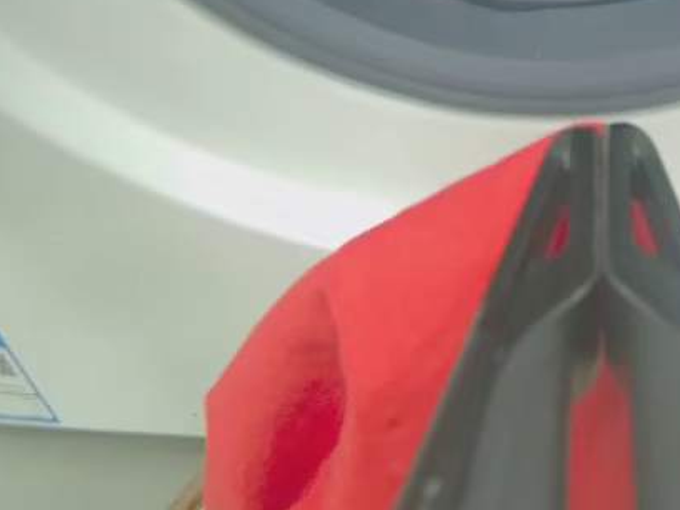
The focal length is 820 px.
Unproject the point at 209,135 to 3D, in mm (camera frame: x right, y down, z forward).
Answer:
(-52, -49, 366)

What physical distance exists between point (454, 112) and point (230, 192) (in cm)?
10.2

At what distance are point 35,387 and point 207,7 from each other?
11.47 inches

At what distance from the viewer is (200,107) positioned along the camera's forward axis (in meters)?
0.355

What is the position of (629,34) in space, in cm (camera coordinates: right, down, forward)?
(10.8, -8.4, 30.1)

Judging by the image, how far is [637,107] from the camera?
0.305 m

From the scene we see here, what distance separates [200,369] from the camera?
490 mm

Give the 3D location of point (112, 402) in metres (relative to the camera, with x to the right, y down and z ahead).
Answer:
(-0.118, 0.078, 0.537)

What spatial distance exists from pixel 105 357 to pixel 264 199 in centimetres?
16.0

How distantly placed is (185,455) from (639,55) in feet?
1.317

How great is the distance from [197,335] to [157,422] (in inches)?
4.27

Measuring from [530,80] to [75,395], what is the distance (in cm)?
33.6

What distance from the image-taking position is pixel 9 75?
0.347m

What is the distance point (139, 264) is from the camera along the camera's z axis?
41.5 cm

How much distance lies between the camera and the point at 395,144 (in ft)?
1.154

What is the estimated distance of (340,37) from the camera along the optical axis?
0.313m

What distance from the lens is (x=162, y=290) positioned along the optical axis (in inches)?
16.98

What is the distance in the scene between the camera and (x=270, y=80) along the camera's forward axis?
13.28 inches
